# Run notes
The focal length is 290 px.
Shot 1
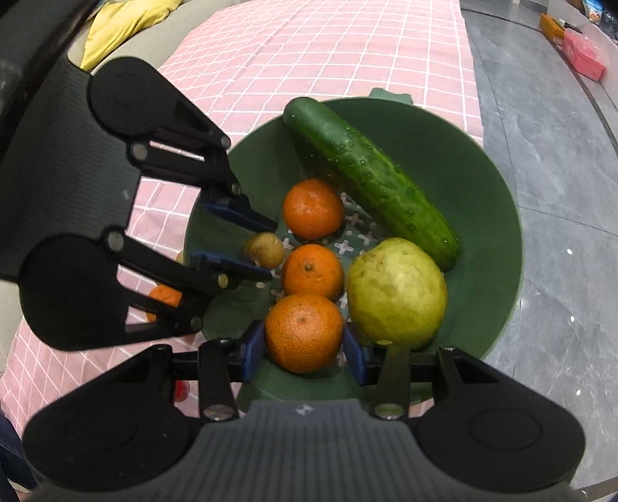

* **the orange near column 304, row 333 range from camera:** 5.4 in
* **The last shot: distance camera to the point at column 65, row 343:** 2.8 in
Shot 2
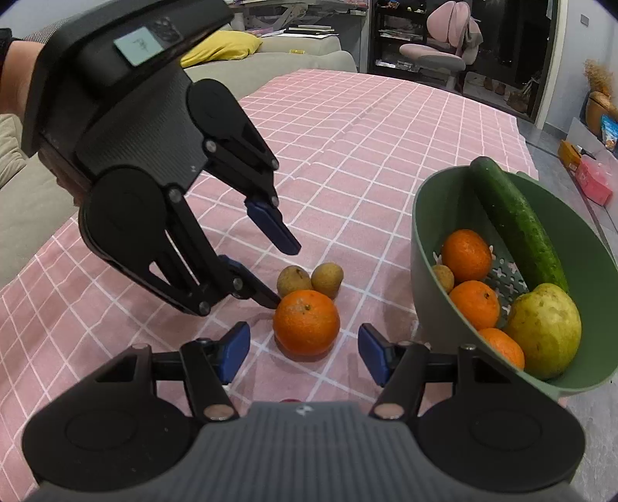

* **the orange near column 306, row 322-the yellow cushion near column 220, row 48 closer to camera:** the orange
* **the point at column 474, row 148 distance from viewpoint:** 16.4 in
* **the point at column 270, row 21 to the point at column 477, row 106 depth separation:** 31.2 in
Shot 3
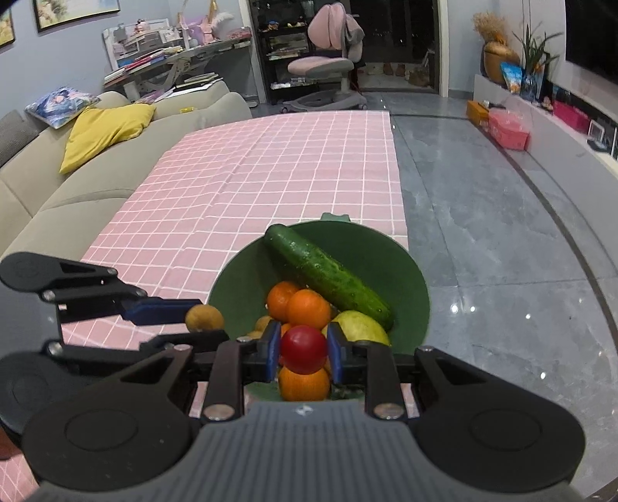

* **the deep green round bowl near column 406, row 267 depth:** 10.4 in
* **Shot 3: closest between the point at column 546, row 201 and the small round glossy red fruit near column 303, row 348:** the small round glossy red fruit near column 303, row 348
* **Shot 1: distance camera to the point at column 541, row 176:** 24.7 in
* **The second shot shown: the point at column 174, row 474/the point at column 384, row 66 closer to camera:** the point at column 174, row 474
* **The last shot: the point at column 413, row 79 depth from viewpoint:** 102.6 in
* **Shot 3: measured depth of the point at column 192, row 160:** 27.9 in
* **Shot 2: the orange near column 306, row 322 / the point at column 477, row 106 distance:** 31.4 in
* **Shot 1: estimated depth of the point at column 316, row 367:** 5.5 in
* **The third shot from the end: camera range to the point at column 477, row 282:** 6.1 in
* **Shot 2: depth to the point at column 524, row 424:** 1.6 in
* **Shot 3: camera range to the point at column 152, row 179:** 26.5 in
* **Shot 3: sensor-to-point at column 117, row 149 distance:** 36.7 in
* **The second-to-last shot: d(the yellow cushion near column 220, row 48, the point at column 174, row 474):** 51.2 in
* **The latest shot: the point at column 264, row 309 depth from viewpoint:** 12.6 in
